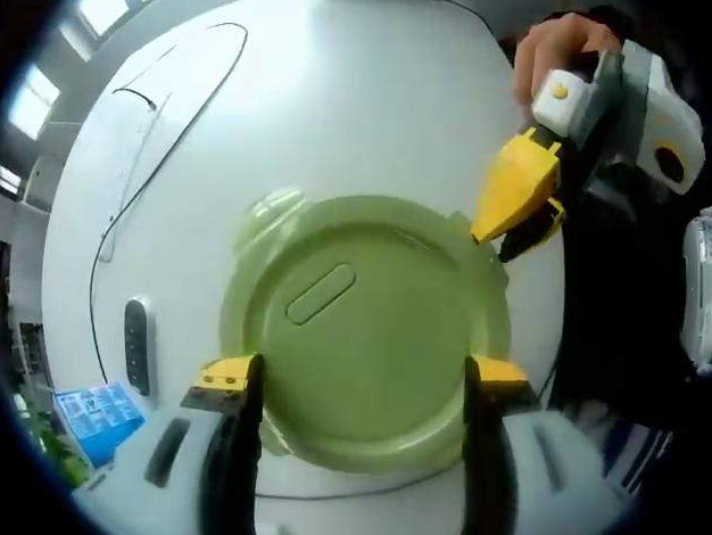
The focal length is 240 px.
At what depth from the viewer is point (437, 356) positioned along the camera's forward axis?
0.12m

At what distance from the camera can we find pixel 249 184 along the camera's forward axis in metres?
0.21

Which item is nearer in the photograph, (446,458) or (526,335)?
(446,458)

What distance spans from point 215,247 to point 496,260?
23.0cm

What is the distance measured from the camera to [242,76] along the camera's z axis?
0.23 metres

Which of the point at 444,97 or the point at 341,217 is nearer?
the point at 341,217

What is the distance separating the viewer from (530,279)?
0.19 m

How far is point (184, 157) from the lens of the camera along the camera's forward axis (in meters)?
0.22

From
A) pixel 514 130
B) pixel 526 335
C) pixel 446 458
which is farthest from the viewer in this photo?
pixel 514 130

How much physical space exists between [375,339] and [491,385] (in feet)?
0.21

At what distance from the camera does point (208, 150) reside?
0.21 m

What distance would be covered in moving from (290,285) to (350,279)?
3.2 centimetres

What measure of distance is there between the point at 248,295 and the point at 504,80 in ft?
1.37

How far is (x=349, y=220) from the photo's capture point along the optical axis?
122mm

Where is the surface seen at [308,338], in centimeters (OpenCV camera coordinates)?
(-2.5, 3.8, 12.3)

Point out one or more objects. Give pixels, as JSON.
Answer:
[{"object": "black cable", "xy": [182, 136]}]

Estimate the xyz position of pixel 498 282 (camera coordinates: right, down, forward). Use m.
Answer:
(0.081, 0.009, 0.120)

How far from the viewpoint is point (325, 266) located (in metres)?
0.12
